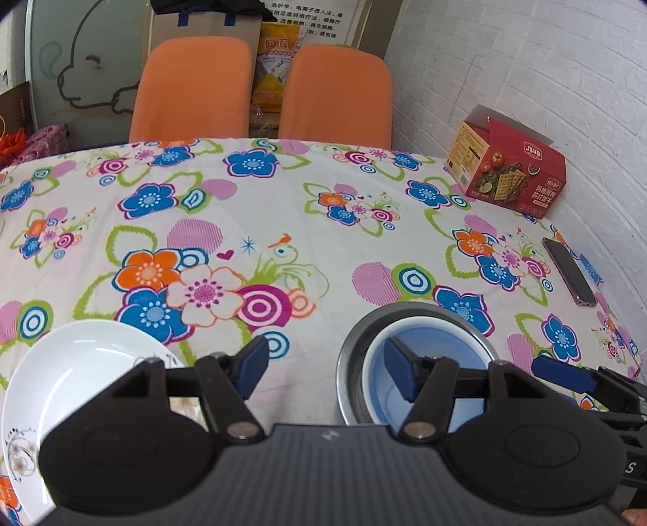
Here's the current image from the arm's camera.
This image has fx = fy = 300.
Estimate the distance that separates the spot at pixel [327, 241] and the spot at pixel [379, 251]. (in inches)
Answer:
I'd say 2.4 inches.
Estimate the distance that separates the spot at pixel [244, 69] and the spot at pixel [561, 248]. (in inches)
Answer:
I'd say 35.9 inches.
Estimate the distance that separates the spot at pixel [456, 197] and the spot at pixel [375, 230]. (in inches)
Answer:
I'd say 8.8 inches.
Which is more close to camera, the spot at pixel [244, 69] or the spot at pixel [375, 230]?
Answer:
Looks like the spot at pixel [375, 230].
camera to the spot at pixel [327, 241] distance pls
(in inches)
Answer:
Looks like 13.5 inches.
Which object, the spot at pixel [561, 248] or the spot at pixel [521, 297], has more distance to the camera?
Answer:
My answer is the spot at pixel [561, 248].
The spot at pixel [379, 251] — depth (inches)?
Answer:
I'd say 13.8 inches.
